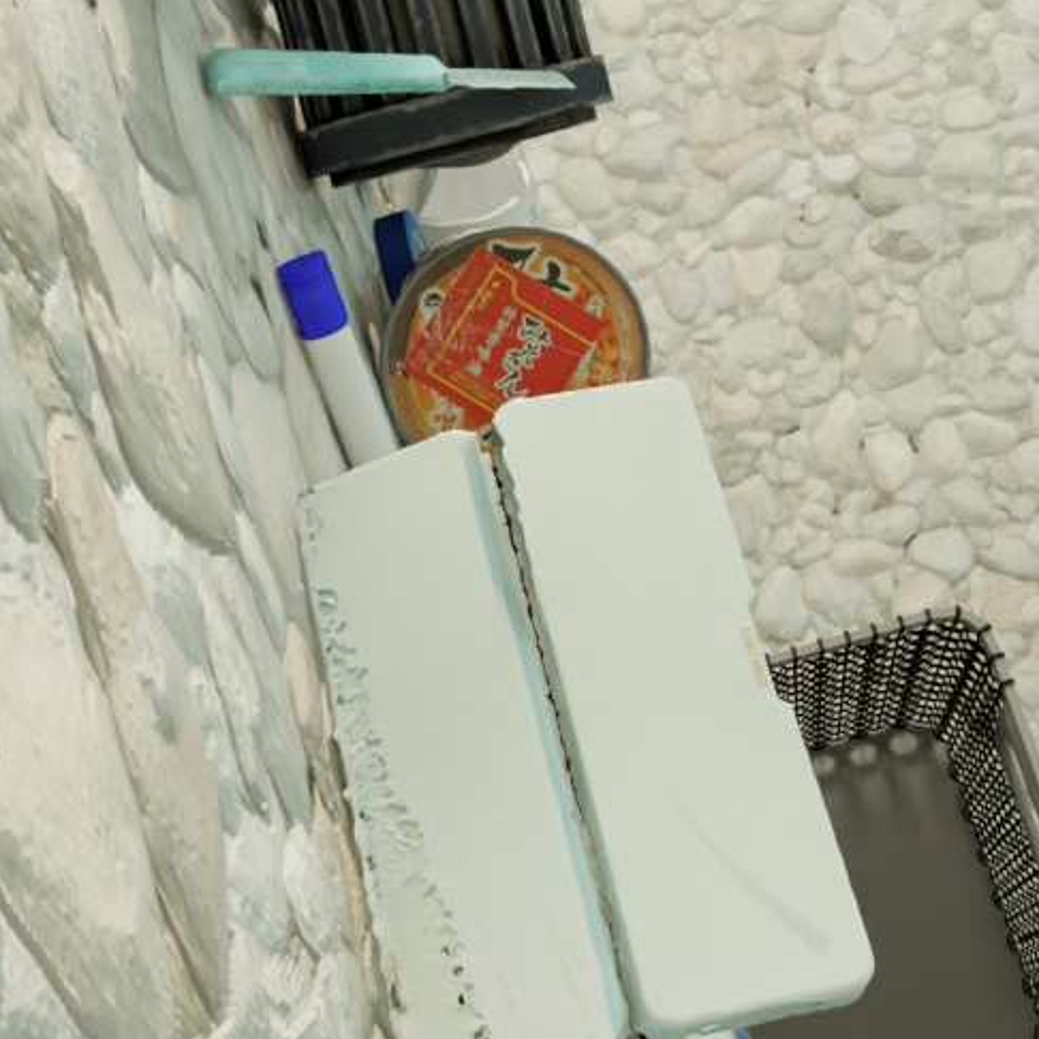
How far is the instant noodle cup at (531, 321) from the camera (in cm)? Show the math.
Endpoints: (384, 379), (637, 301)
Actual span ≈ 12.7 cm
Apparent span = √((637 - 384)² + (379 - 301)²) = 265 px
Focal length ≈ 1960 px
Depth = focal length × actual span / apparent span = 1960 × 12.7 / 265 = 93.9 cm
